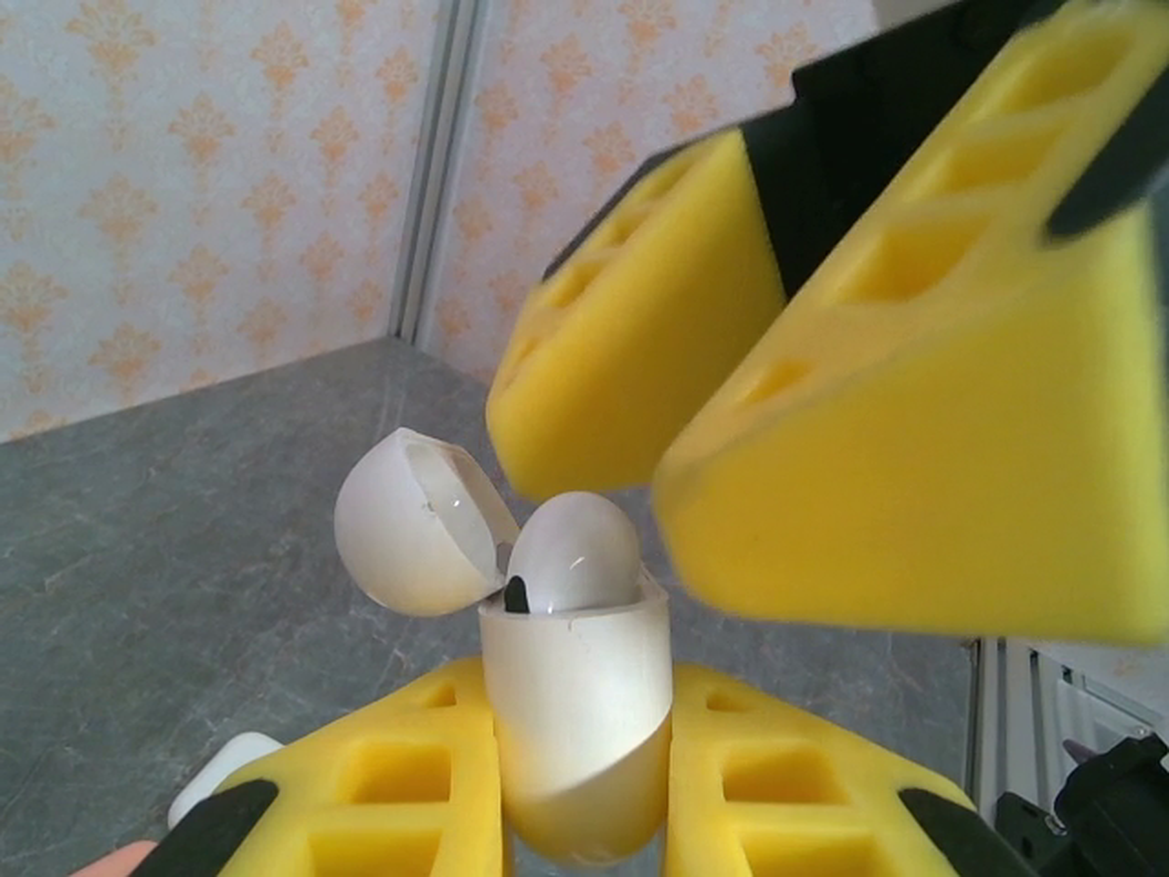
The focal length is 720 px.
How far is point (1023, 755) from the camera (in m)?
0.550
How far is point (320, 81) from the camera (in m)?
0.657
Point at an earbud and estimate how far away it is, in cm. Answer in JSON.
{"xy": [578, 549], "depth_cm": 7.9}
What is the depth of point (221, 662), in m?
0.426
